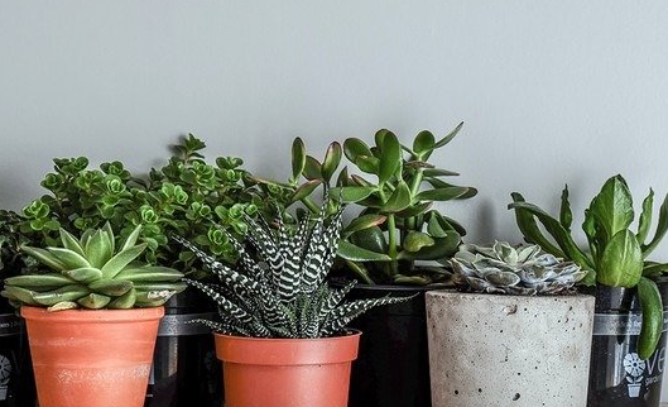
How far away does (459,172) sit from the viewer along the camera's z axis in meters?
1.39

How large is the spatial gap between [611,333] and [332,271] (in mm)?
320

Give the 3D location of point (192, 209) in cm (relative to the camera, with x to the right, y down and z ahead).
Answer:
(-15, 1, 119)

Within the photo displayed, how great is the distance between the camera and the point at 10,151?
1359 millimetres

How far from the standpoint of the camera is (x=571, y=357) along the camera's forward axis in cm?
111

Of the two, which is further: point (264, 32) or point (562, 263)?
point (264, 32)

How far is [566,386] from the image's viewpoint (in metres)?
1.11

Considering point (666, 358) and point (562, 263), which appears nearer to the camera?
point (562, 263)

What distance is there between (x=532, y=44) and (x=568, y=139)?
0.42 feet

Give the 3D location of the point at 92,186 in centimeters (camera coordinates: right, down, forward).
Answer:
(-26, -2, 119)

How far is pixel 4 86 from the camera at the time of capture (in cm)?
136

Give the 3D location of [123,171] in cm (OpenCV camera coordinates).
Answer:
(-24, -4, 125)

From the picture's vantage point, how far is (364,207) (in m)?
1.37

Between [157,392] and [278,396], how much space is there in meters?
0.16

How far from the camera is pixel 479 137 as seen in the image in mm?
1395

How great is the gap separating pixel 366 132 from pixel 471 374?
40cm

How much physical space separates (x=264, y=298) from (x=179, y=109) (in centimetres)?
36

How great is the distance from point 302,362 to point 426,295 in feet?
0.49

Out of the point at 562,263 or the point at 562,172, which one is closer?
the point at 562,263

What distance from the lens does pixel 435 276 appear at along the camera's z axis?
1266 mm

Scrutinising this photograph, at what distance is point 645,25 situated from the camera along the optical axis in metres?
1.41
